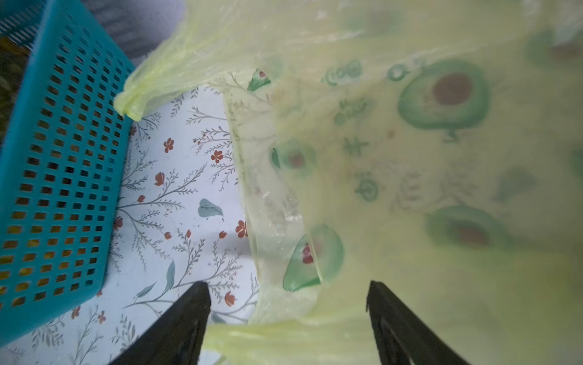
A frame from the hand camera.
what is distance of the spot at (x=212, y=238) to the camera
Roughly 20.9cm.
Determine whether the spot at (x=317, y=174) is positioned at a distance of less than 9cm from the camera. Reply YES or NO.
NO
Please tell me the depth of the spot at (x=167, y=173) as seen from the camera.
Roughly 24.4cm from the viewpoint.
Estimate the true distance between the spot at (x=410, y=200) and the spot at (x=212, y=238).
Looks like 18.7cm.
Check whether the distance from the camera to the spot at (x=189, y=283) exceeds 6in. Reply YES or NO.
YES
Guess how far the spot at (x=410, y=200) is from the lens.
The camera is 16.5cm from the spot at (x=410, y=200).
